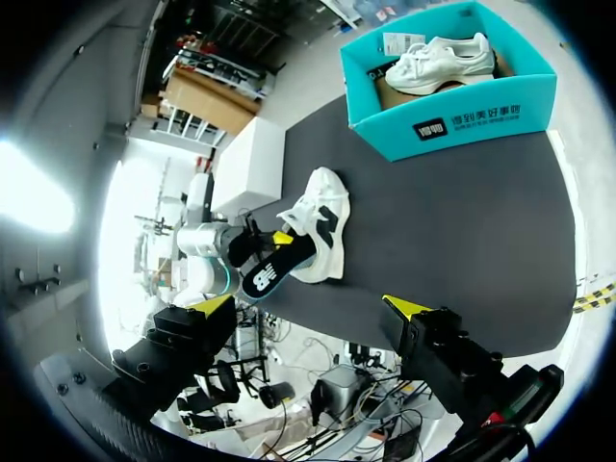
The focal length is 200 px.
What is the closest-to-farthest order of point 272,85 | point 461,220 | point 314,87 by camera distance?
1. point 461,220
2. point 314,87
3. point 272,85

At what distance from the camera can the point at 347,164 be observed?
50.9 centimetres

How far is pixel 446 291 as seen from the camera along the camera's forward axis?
0.297m

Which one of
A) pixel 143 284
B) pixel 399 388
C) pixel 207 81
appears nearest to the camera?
pixel 399 388

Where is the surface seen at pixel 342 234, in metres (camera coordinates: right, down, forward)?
(0.079, 0.017, 0.492)

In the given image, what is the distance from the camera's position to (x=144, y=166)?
3.421m

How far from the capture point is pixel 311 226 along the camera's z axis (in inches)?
17.19

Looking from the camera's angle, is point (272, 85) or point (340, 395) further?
point (272, 85)

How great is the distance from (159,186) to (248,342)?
3.953 meters

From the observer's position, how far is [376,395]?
33.02 inches

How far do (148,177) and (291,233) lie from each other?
4859 millimetres

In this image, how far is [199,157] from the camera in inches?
174.76

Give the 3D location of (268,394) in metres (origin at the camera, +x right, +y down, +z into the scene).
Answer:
(-0.382, 1.539, 1.384)

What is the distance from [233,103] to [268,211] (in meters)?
3.111

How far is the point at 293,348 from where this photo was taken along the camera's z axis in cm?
161.4

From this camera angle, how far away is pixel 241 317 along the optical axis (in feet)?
6.841

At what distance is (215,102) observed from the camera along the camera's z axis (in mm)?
2669

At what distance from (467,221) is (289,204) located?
1.714 feet

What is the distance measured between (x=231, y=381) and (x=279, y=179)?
7.342 feet

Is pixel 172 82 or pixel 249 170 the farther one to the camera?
pixel 172 82

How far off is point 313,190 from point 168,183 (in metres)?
4.781

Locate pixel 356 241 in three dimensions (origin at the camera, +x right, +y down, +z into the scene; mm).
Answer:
(108, 32, 460)
